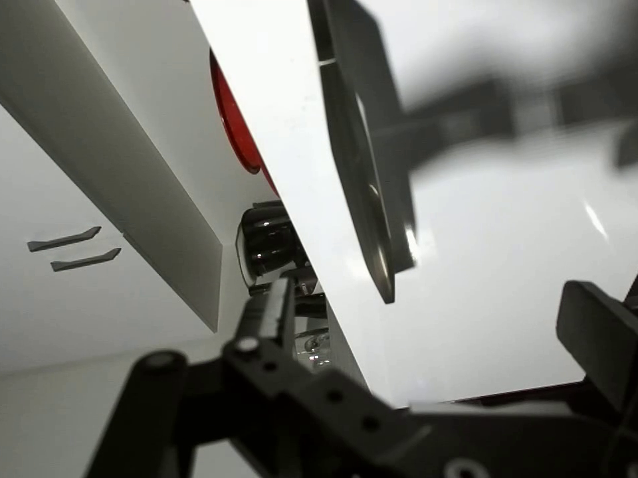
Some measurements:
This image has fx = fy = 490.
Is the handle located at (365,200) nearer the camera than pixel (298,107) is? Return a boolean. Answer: false
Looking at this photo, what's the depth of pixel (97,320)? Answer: 1.328 m
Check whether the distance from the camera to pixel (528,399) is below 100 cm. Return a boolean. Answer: true
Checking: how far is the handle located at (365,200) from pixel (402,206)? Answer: 0.034 m
